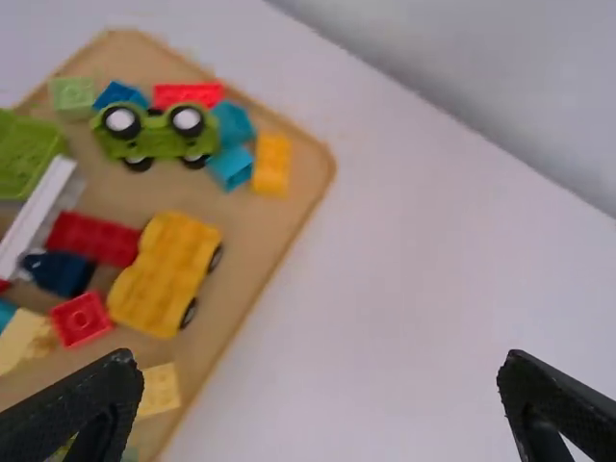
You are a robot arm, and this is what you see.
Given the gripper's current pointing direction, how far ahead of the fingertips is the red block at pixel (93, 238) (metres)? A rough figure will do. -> That'd be 0.19 metres.
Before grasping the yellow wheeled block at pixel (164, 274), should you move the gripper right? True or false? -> false
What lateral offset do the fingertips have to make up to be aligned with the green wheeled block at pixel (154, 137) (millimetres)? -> It comes to 129 millimetres left.
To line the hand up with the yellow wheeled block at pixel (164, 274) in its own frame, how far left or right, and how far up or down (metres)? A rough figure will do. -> Move the gripper 0.12 metres left and 0.08 metres down.
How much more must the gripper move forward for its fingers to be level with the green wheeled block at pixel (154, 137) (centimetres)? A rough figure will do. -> 23 centimetres.
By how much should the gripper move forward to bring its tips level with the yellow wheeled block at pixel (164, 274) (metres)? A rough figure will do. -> 0.18 metres more.
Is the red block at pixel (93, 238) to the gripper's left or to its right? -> I'm going with left.
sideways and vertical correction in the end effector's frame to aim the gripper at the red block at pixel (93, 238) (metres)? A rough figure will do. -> Aligning the claw with the red block at pixel (93, 238) in gripper coordinates takes 0.17 metres left and 0.06 metres down.
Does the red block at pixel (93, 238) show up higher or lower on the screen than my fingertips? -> The red block at pixel (93, 238) is higher in the image.
